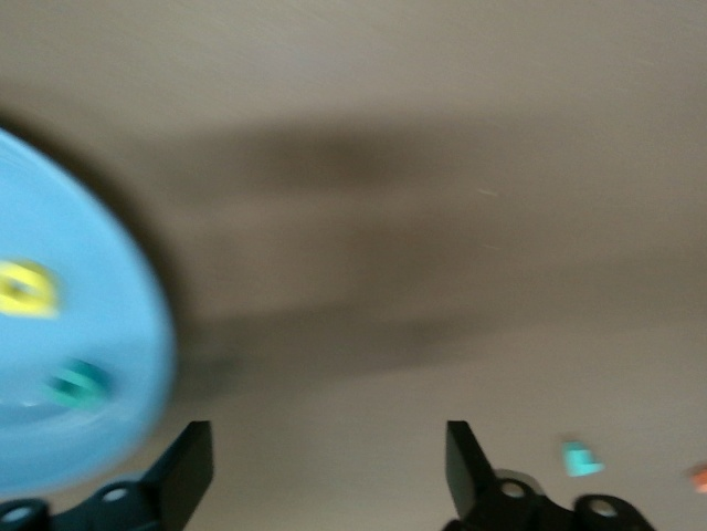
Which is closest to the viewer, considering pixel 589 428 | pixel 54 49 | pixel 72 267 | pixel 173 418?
pixel 54 49

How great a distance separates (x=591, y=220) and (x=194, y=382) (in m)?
0.226

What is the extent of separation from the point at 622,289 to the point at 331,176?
0.173m

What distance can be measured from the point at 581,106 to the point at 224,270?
0.602ft

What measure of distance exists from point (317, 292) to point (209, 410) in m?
0.096

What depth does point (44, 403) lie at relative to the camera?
0.224m

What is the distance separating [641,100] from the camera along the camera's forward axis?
0.640 ft

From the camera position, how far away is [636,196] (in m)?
0.214

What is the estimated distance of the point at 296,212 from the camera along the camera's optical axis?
202mm

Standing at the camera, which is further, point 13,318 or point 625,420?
point 625,420

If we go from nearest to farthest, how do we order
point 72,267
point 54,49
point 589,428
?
point 54,49 → point 72,267 → point 589,428

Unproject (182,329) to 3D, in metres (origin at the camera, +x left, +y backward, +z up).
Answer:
(0.089, -0.219, -0.030)

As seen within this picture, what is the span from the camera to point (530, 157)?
0.201 m

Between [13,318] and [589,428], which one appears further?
[589,428]

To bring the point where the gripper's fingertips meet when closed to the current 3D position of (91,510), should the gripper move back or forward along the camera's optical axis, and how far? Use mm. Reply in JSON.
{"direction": "back", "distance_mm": 64}

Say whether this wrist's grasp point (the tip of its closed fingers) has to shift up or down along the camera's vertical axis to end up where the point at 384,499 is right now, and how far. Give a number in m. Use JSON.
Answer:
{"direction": "down", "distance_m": 0.092}

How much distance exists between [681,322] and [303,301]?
8.69 inches

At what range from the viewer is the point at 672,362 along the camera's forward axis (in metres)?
0.262

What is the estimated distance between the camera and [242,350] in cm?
22.8

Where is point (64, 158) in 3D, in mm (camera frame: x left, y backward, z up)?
(125, -181, 48)

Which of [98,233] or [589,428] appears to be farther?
[589,428]

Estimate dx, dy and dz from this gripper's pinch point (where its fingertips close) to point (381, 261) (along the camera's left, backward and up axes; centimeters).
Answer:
(-2.3, -5.2, 6.7)

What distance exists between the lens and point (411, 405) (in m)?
0.256

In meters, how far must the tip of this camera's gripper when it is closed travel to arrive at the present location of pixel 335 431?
0.100

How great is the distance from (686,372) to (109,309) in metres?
0.334

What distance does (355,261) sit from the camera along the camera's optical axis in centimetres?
21.4

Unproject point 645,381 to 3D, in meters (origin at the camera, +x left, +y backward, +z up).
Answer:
(-0.181, -0.266, -0.069)
